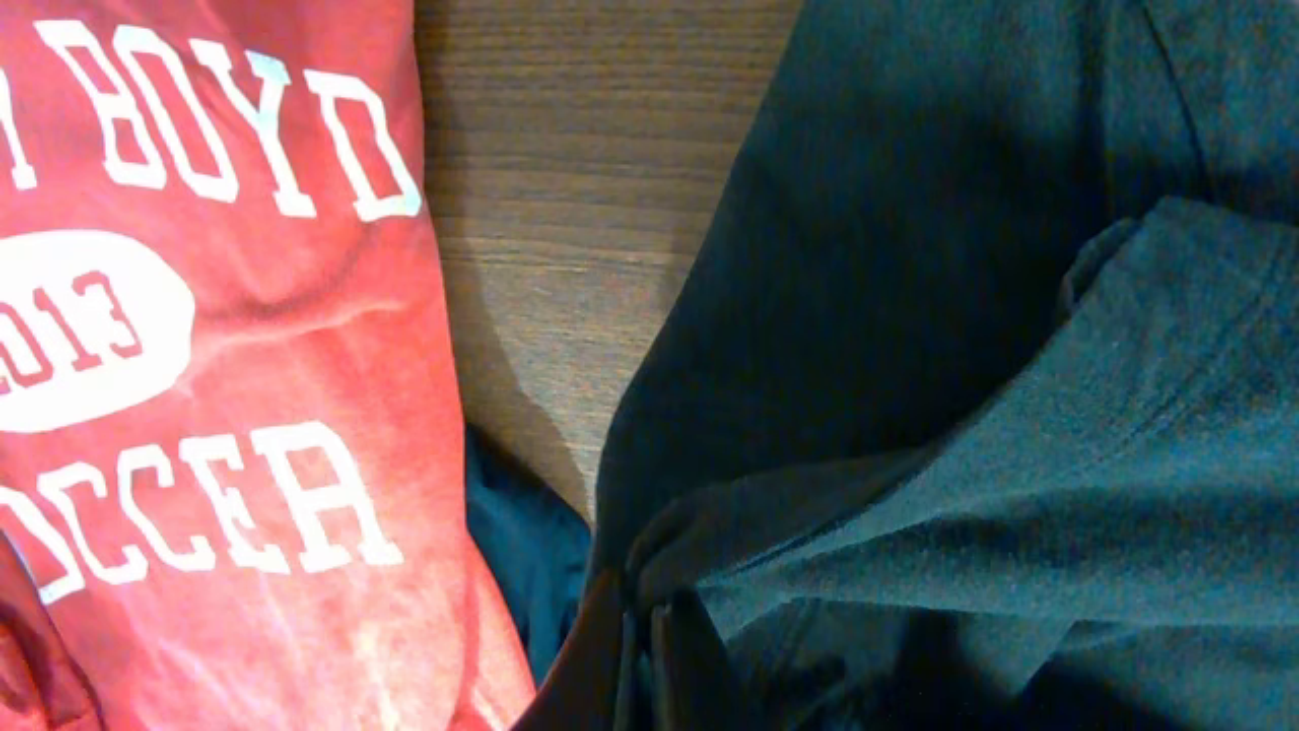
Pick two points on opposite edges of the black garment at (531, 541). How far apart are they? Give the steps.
Physical size: about 3.2 cm
Edge pixels: (487, 561), (580, 520)
Size in the image = sqrt((580 - 487)^2 + (561 - 520)^2) = 102 px
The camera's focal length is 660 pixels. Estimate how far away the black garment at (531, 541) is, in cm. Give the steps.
Distance = focal length * physical size / size in the image = 660 * 3.2 / 102 = 20.7 cm
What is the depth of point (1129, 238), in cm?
14.8
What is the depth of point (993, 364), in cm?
16.8
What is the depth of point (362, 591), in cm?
21.0
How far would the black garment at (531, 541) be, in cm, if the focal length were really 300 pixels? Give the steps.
Distance = focal length * physical size / size in the image = 300 * 3.2 / 102 = 9.4 cm
